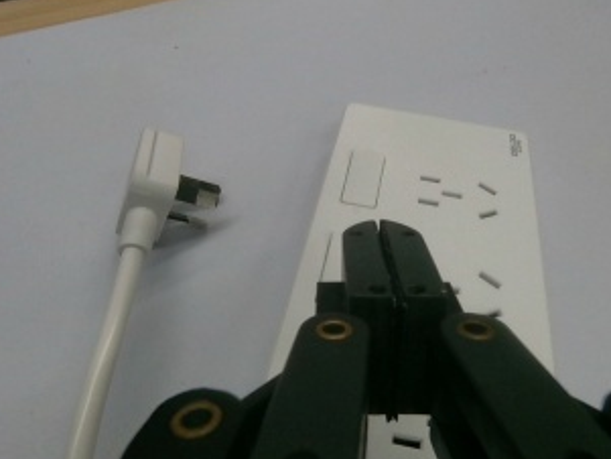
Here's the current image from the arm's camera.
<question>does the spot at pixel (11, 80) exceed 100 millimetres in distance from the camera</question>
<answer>yes</answer>
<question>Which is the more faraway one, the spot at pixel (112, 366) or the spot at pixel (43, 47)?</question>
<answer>the spot at pixel (43, 47)</answer>
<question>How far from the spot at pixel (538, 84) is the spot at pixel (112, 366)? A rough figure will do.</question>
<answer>approx. 271 millimetres</answer>
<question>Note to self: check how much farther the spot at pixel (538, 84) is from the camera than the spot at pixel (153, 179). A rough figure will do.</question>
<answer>approx. 100 millimetres</answer>
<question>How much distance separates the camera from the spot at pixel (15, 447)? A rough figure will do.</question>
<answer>approx. 139 millimetres</answer>
